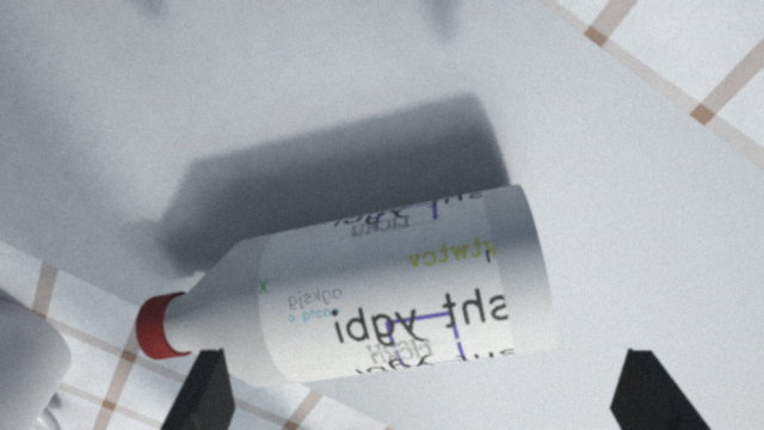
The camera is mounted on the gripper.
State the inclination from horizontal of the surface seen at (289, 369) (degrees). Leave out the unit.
12
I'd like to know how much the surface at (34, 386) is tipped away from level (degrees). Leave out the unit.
83
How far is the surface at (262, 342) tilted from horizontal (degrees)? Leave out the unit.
16
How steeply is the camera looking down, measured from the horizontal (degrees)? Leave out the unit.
60
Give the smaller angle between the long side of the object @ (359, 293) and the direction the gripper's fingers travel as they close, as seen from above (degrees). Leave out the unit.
15
